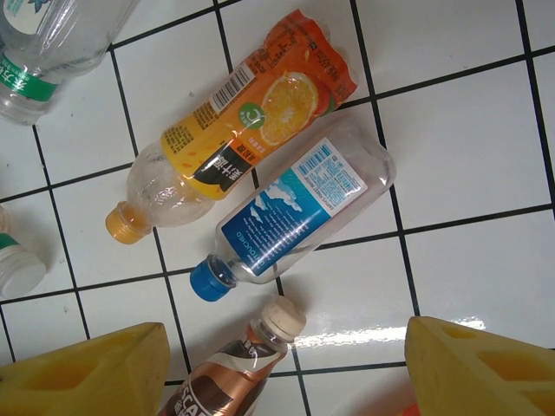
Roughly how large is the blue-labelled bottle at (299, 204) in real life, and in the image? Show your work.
True size ≈ 16.1 cm
Edge pixels: (196, 291), (376, 141)
Apparent size = √((376 − 196)² + (291 − 141)²) = 234 px
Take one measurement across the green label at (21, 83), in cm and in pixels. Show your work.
True size ≈ 1.7 cm
Edge pixels: (17, 92), (28, 73)
Apparent size = √((28 − 17)² + (92 − 73)²) = 22 px
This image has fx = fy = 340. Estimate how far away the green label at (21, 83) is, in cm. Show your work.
Depth = focal length × true size ÷ apparent size = 340 × 1.7 ÷ 22 = 26.3 cm
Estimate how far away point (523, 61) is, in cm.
22.2
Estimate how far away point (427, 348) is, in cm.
8.0
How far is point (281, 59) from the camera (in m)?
0.199
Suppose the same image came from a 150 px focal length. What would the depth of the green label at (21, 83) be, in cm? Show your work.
Depth = focal length × true size ÷ apparent size = 150 × 1.7 ÷ 22 = 11.6 cm
